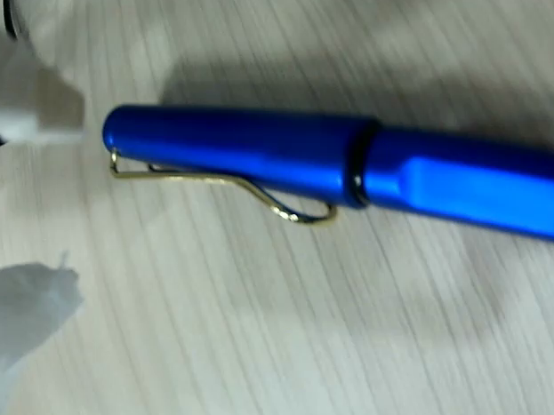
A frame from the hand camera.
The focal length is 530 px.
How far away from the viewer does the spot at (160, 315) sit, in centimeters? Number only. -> 11.0
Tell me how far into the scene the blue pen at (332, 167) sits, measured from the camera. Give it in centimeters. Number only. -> 6.3
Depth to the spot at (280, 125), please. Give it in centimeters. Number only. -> 7.0
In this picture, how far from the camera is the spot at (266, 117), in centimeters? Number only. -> 7.3
